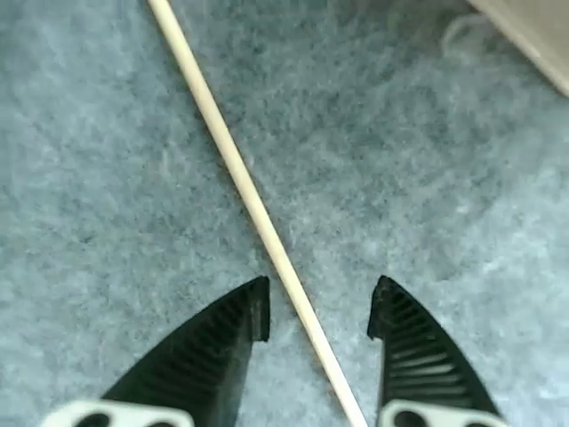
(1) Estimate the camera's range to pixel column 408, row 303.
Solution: I'd estimate 4.4 inches.
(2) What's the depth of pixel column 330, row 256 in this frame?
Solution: 5.8 inches from the camera.
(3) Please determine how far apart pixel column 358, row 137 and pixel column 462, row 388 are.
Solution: I get 3.4 inches.
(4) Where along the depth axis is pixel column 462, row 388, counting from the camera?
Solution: Roughly 3.2 inches from the viewpoint.
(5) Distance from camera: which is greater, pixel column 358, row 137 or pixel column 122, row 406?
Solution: Pixel column 358, row 137 is the farther one.
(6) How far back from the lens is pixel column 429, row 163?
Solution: About 5.6 inches from the camera.
